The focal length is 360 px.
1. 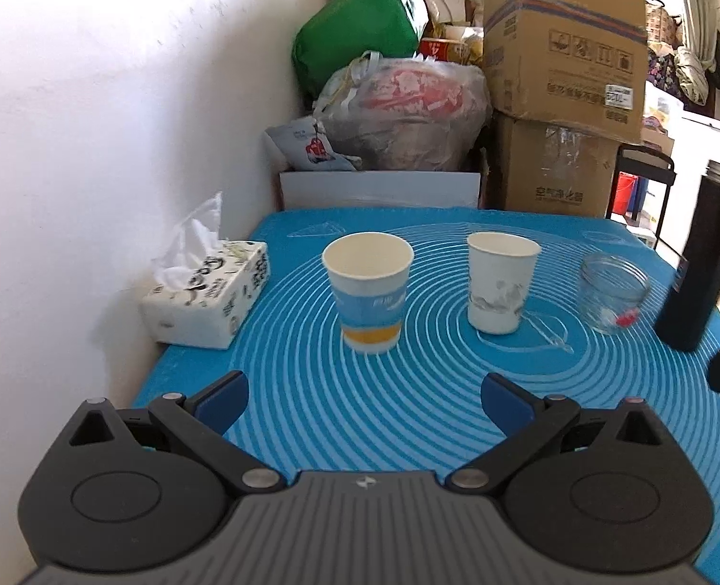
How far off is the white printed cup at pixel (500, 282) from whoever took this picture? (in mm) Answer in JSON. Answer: {"value_mm": 280}
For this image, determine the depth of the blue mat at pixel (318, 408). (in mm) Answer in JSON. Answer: {"value_mm": 251}
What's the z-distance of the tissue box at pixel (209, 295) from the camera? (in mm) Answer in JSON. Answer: {"value_mm": 287}
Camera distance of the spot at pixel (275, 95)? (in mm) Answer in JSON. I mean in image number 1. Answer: {"value_mm": 601}
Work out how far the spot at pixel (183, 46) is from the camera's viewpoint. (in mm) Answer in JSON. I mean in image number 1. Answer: {"value_mm": 296}
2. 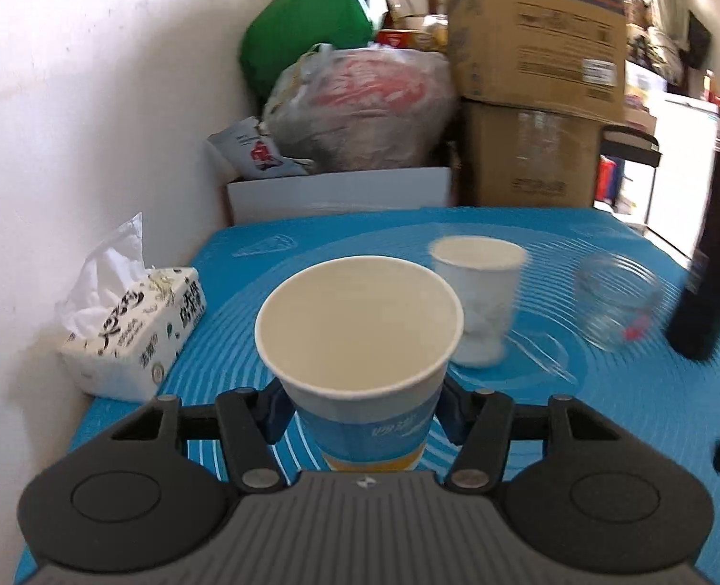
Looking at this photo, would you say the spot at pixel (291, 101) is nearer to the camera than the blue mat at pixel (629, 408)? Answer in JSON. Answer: {"value": false}
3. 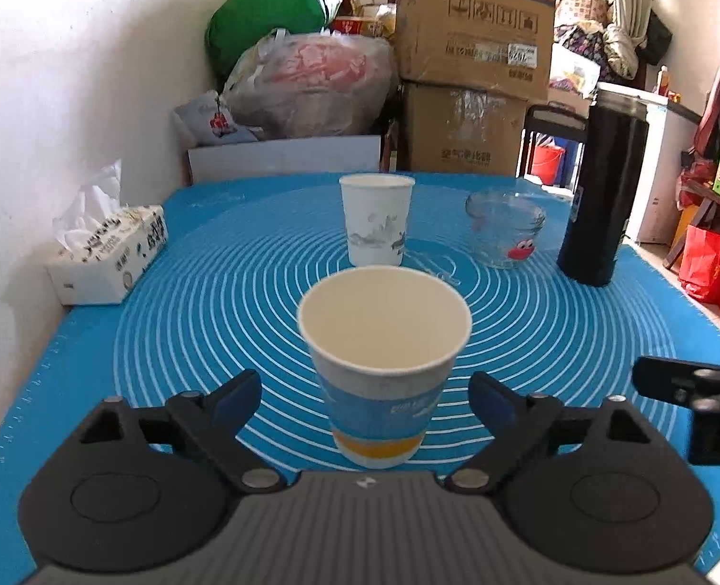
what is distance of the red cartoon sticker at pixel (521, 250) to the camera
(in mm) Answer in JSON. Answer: {"value_mm": 313}
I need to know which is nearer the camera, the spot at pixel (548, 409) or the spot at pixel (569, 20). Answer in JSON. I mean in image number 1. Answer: {"value": "spot at pixel (548, 409)"}
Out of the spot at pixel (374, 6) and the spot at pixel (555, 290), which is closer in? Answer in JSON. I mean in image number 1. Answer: {"value": "spot at pixel (555, 290)"}
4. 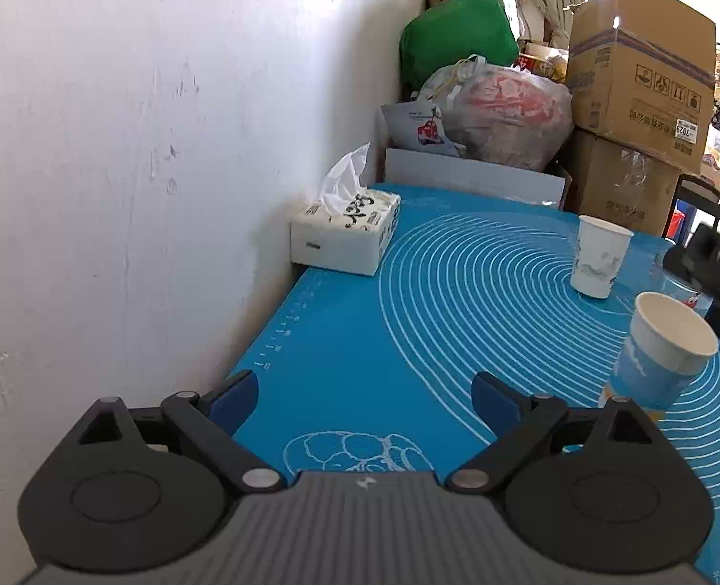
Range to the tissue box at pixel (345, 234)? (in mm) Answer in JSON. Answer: {"value_mm": 330}
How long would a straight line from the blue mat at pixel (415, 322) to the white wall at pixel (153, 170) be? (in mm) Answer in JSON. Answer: {"value_mm": 222}
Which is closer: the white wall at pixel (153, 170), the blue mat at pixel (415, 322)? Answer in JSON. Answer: {"value": "white wall"}
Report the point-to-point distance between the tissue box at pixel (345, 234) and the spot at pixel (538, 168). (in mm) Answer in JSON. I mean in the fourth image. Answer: {"value_mm": 509}
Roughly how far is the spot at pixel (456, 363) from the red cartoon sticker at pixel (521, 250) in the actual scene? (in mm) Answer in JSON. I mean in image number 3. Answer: {"value_mm": 149}
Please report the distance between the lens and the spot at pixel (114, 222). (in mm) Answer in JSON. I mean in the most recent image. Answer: {"value_mm": 137}
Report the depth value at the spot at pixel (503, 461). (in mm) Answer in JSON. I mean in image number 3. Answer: {"value_mm": 64}
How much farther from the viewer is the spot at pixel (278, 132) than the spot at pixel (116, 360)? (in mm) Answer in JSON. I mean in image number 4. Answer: {"value_mm": 128}
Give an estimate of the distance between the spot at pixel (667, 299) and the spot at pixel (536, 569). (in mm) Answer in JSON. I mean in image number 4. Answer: {"value_mm": 228}
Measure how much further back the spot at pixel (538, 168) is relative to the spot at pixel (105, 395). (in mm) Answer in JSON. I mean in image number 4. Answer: {"value_mm": 481}
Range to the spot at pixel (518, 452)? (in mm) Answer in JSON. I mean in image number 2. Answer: {"value_mm": 180}
